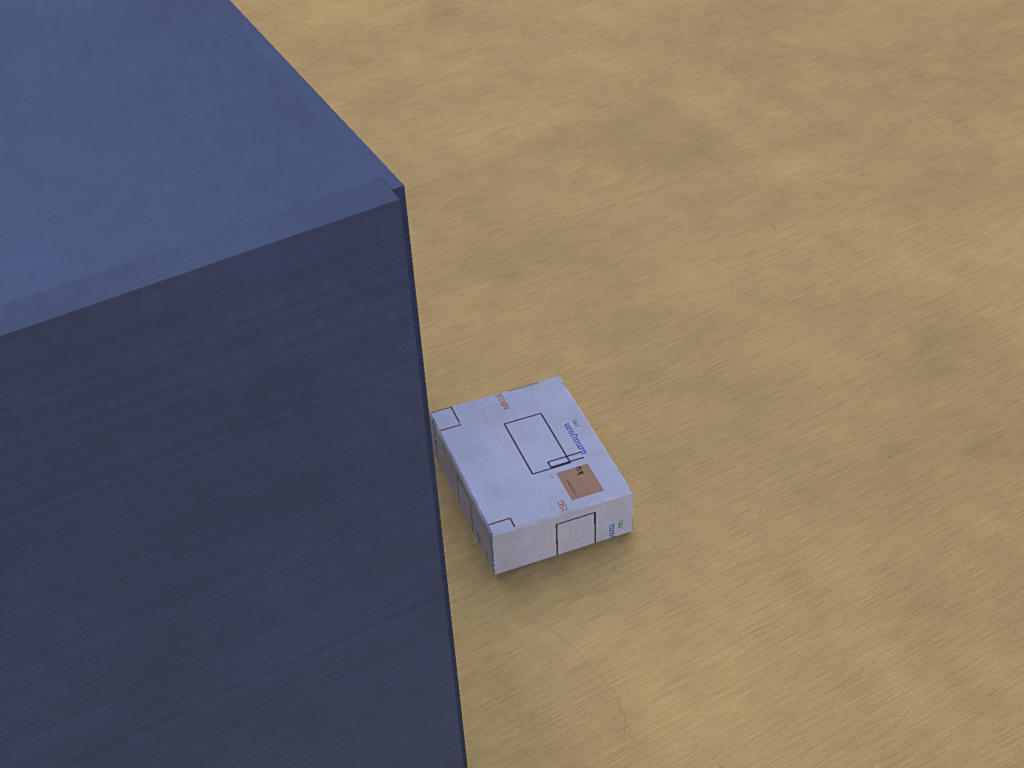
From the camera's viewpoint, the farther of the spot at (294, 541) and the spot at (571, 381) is the spot at (571, 381).
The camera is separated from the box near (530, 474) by 0.53 m.
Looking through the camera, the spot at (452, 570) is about 0.53 m away.
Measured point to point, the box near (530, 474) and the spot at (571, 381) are 0.08 m apart.
